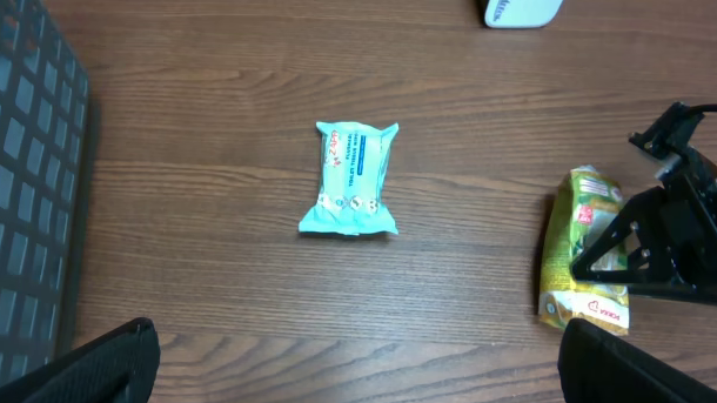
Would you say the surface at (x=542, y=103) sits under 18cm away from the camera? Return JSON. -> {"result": false}
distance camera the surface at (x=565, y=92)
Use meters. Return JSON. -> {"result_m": 0.442}
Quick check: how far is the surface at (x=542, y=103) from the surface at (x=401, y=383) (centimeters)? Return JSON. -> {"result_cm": 33.5}
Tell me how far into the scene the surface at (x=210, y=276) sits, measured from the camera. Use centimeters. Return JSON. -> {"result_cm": 33.7}
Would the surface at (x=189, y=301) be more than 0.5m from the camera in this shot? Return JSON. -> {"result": false}
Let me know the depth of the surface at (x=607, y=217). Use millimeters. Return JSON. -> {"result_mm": 318}
